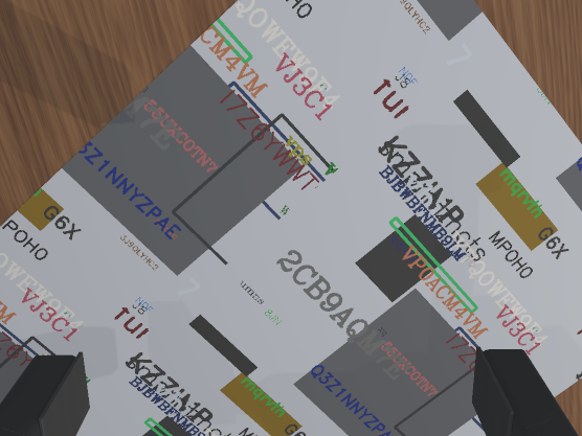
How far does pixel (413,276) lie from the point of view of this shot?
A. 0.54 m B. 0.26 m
B
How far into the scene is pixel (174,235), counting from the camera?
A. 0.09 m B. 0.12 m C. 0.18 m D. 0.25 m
D
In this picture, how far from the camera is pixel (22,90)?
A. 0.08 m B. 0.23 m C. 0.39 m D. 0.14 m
B
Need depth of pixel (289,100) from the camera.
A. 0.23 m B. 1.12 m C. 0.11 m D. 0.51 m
A
